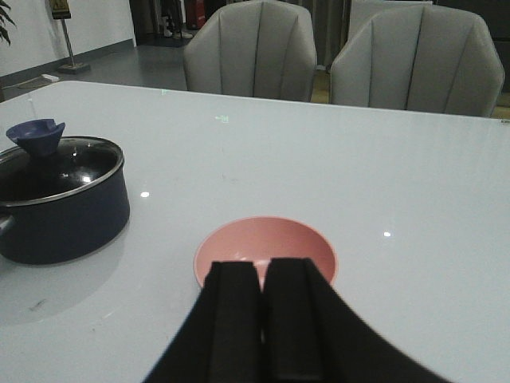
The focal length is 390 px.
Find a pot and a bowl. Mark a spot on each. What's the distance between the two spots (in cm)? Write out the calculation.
Pot: pixel (64, 203), depth ≈ 40.8 cm
Bowl: pixel (256, 239), depth ≈ 42.3 cm
Offset across the image ≈ 20.2 cm
Depth offset = 42.3 - 40.8 = 1.5 cm
Straight-line distance = √(offset across the image² + depth offset²) = √(20.2² + 1.5²) = 20.3 cm
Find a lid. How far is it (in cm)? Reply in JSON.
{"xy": [82, 161], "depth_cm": 47.8}
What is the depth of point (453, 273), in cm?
43.0
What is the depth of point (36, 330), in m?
0.371
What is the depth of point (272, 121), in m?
0.829
